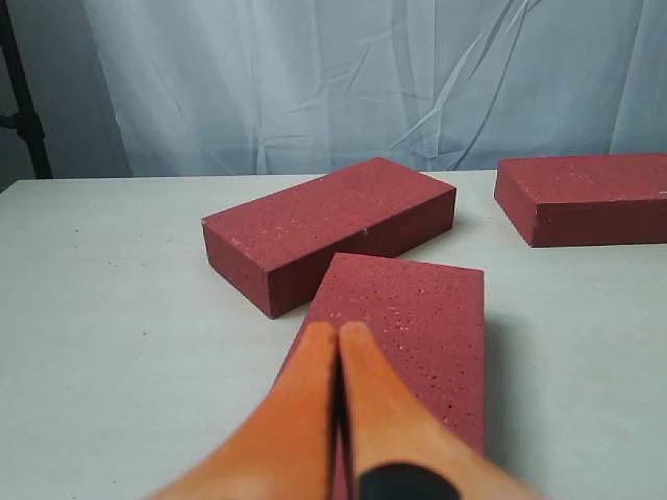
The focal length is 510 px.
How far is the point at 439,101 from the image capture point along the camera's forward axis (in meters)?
0.72

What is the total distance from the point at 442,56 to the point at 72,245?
1.666ft

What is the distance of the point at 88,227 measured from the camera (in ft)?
1.92

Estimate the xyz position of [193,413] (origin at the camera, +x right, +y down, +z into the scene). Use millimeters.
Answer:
(-94, 126, 351)

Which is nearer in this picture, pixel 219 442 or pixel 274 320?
pixel 219 442

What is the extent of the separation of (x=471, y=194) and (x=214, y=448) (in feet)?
1.44

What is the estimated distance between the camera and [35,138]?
74.3 cm

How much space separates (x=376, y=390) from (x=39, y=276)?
0.51 m

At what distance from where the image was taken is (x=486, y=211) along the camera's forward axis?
1.964 feet

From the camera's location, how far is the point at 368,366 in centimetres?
9.4

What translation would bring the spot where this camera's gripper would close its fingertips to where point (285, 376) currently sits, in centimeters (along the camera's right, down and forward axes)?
(-1.0, -0.6, -2.9)

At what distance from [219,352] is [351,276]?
0.12 meters

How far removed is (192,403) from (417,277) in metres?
0.19

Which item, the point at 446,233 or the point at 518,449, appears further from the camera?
the point at 446,233

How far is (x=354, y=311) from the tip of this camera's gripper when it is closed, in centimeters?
24.3

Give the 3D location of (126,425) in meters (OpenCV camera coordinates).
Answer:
(-0.136, 0.132, 0.344)

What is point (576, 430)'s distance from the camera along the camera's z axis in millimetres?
333

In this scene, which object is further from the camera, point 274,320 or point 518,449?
point 274,320

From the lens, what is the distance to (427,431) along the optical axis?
0.07m

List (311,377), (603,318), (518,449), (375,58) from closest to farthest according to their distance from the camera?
1. (311,377)
2. (518,449)
3. (603,318)
4. (375,58)

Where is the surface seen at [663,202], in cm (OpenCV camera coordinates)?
(32.4, -2.4, 50.7)

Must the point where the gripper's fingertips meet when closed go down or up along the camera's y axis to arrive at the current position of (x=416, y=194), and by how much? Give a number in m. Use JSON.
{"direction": "up", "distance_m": 0.066}

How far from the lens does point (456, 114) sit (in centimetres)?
72.5

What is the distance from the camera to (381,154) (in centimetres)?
75.6

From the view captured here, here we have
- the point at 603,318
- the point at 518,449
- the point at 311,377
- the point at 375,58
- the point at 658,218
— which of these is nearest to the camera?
the point at 311,377

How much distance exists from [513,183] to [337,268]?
0.26 m

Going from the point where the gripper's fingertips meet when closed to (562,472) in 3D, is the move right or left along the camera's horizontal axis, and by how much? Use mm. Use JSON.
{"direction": "right", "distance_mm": 135}
